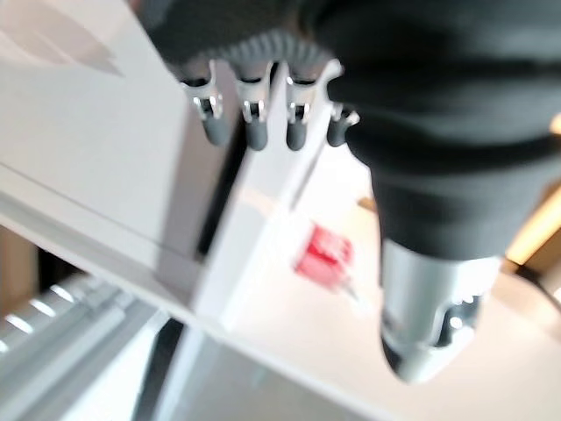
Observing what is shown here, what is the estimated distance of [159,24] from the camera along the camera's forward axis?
0.070m

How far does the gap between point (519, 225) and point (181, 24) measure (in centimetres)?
9.5

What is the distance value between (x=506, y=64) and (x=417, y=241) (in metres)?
0.040

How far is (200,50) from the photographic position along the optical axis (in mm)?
75

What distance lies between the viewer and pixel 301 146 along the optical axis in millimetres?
175

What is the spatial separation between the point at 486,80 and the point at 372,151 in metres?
0.025

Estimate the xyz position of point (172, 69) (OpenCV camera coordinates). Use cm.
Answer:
(-3.9, -5.3, 9.3)

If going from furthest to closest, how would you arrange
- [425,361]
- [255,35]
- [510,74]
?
1. [425,361]
2. [255,35]
3. [510,74]

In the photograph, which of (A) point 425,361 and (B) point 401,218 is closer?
(B) point 401,218

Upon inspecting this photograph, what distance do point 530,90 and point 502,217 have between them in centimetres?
2.7

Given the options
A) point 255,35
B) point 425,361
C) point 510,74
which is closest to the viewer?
point 510,74

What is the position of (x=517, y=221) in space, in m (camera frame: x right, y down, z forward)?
(0.053, -0.001, 0.064)

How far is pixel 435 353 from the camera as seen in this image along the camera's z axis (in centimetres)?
9.3

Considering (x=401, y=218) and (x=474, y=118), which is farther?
(x=401, y=218)

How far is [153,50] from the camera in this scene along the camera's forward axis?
0.785 feet

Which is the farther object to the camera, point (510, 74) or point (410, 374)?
point (410, 374)

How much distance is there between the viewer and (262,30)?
64 mm

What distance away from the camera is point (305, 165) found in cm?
23.1

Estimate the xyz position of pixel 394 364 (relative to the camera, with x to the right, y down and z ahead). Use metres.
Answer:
(0.042, 0.054, 0.107)

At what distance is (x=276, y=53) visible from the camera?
0.074 meters

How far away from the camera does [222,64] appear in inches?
8.49
